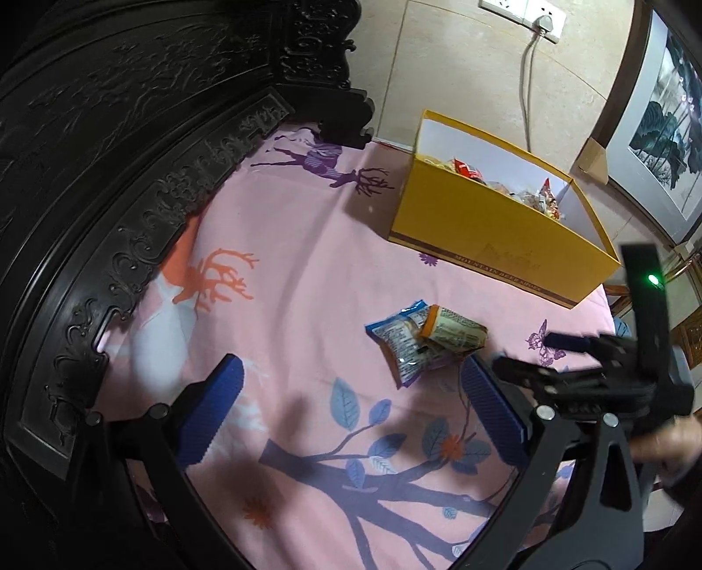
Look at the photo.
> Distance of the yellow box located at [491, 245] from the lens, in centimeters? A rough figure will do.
29
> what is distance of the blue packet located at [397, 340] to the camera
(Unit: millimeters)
245
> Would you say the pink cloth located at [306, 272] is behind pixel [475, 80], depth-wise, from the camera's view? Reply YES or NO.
NO.
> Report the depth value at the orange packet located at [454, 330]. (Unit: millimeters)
246
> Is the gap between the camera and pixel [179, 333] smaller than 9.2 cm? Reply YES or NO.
NO.
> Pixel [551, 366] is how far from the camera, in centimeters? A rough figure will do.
26
